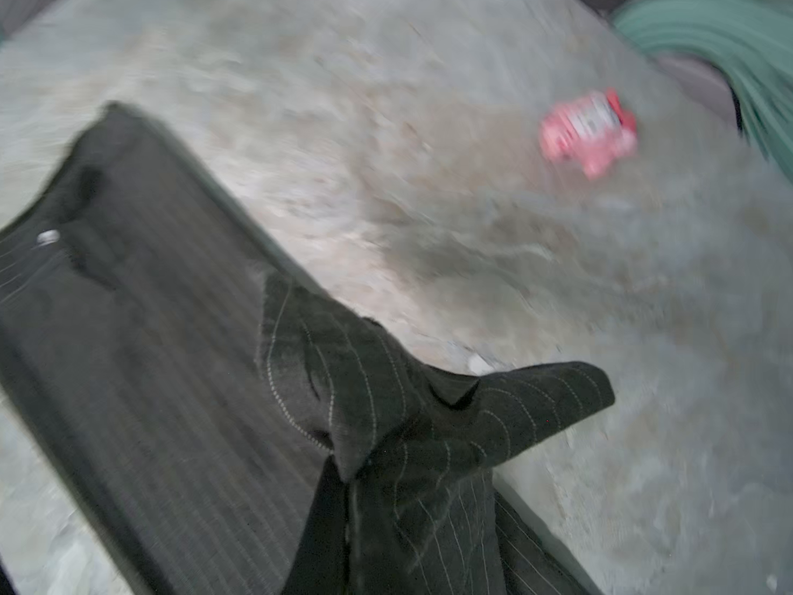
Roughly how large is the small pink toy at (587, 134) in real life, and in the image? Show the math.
True span ~ 6.7 cm
Edge pixels: (565, 102), (610, 166)
Span in pixels = sqrt((610 - 565)**2 + (166 - 102)**2) = 78 px
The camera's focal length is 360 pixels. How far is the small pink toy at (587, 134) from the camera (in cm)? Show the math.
Distance from the camera = focal length * true span / span in pixels = 360 * 6.7 / 78 = 30.9 cm
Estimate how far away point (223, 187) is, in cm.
34.2
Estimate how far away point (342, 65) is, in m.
0.357
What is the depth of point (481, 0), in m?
0.360
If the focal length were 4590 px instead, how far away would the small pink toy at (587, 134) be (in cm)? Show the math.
Distance from the camera = focal length * true span / span in pixels = 4590 * 6.7 / 78 = 394.3 cm
